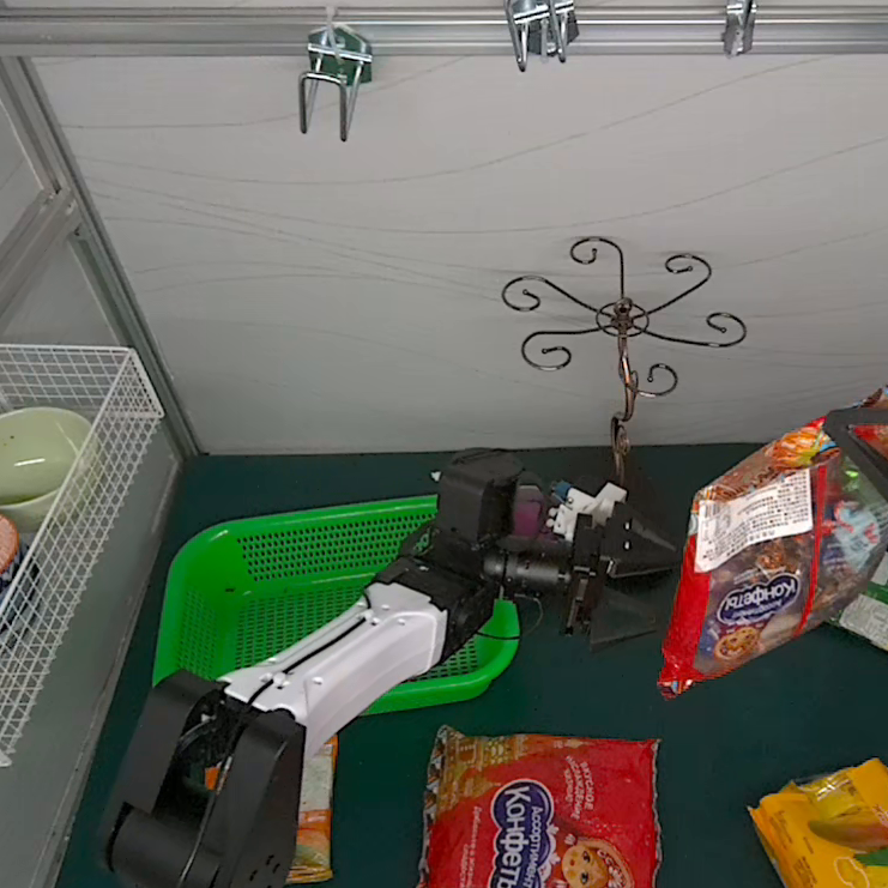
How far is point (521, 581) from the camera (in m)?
0.741
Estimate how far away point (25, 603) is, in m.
0.625
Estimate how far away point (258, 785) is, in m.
0.472
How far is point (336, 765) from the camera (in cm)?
92.8
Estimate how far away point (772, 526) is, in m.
0.617
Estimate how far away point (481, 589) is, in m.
0.698
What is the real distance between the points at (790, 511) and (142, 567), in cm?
86.0
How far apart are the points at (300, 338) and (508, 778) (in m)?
0.626
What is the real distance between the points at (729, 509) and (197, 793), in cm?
37.1
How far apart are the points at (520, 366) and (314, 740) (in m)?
0.458
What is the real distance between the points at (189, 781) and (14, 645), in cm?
19.7
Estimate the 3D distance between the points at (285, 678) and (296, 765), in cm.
5.8
